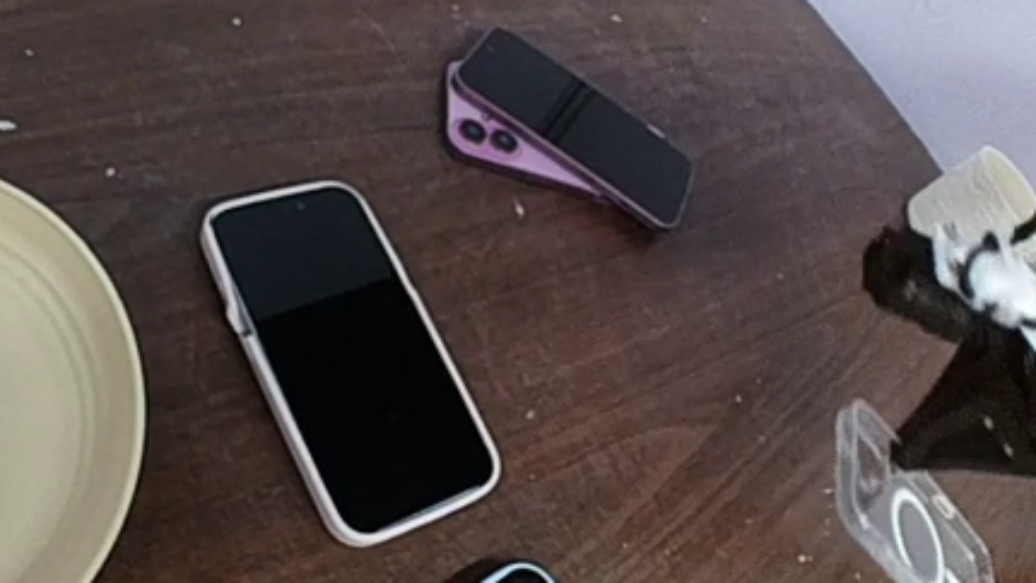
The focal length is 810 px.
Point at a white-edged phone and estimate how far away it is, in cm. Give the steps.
Position in the image: (384, 432)
Edge pixels: (269, 190), (427, 521)
Apparent size = √((427 − 269)² + (521 − 190)²) = 367 px
True size ≈ 15.3 cm
Depth = focal length × true size ÷ apparent size = 810 × 15.3 ÷ 367 = 33.8 cm
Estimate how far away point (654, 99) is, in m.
0.505
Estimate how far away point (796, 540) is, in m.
0.368
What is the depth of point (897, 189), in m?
0.590
